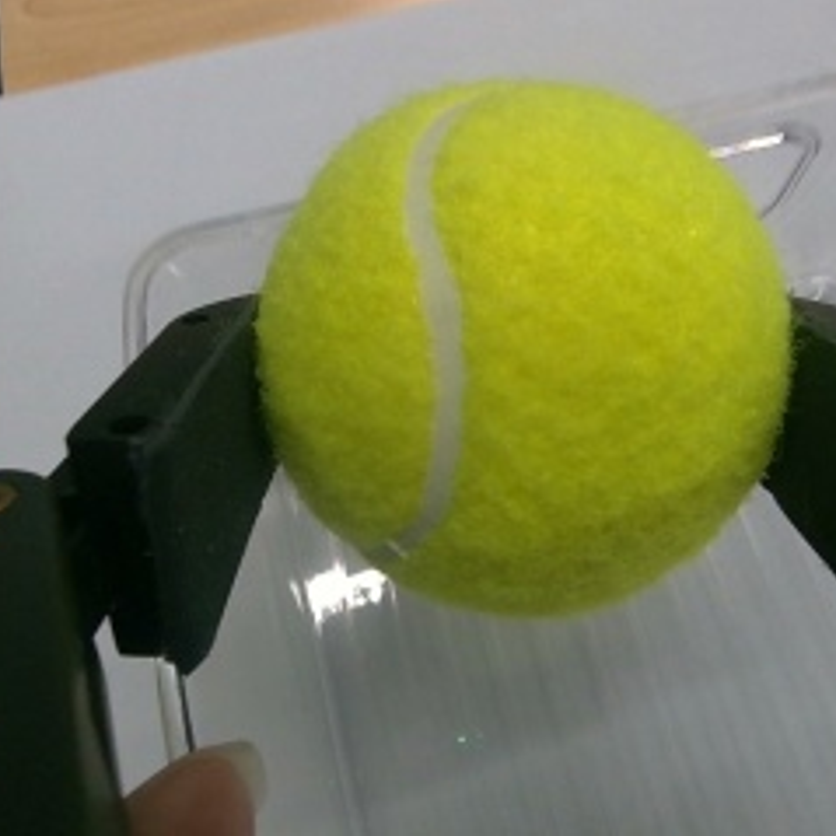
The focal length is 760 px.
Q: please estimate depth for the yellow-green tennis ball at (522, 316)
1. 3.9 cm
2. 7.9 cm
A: 2
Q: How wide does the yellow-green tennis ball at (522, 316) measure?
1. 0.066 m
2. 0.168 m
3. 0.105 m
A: 1
